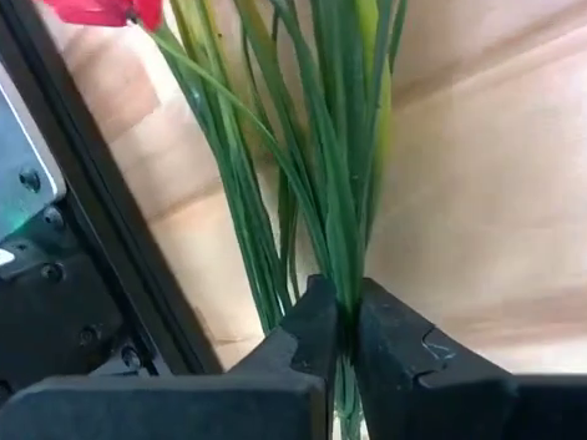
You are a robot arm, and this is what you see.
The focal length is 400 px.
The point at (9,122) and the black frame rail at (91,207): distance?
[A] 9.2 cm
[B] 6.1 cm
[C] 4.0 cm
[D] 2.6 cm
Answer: C
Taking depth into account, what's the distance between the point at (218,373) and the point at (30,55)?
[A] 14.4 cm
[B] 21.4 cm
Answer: A
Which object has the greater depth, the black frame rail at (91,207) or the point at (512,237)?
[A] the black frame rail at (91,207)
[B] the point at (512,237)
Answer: A
